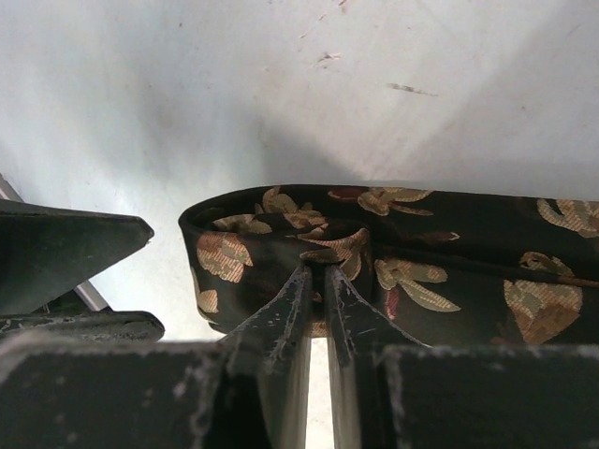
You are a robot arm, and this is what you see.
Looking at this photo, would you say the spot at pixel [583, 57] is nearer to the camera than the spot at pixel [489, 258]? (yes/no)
yes
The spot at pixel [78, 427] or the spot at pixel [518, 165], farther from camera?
Looks like the spot at pixel [518, 165].
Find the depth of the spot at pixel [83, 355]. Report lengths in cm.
Looks like 3.5 cm.
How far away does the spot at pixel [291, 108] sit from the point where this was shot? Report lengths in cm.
Its depth is about 15.9 cm.
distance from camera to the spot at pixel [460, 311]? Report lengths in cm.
It's roughly 12.9 cm from the lens.
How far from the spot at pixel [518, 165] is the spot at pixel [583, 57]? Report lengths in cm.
3.3 cm or so.
